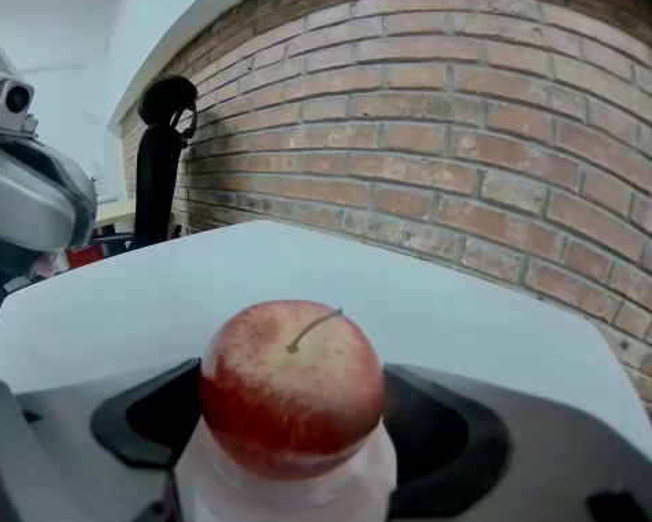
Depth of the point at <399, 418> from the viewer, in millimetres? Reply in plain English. From where the picture was taken, the point at <399, 418> is about 69 millimetres away.
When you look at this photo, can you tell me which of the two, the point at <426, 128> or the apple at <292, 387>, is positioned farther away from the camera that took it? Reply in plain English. Depth comparison of the point at <426, 128> and the apple at <292, 387>: the farther is the point at <426, 128>.
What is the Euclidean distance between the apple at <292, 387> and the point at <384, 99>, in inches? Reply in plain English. The Euclidean distance from the apple at <292, 387> to the point at <384, 99> measures 17.7 inches.
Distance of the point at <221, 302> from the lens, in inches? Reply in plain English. The point at <221, 302> lies at roughly 8.6 inches from the camera.
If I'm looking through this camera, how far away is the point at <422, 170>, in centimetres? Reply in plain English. From the viewpoint of this photo, the point at <422, 170> is 34.1 centimetres away.
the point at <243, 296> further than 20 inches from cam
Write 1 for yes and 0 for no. 0
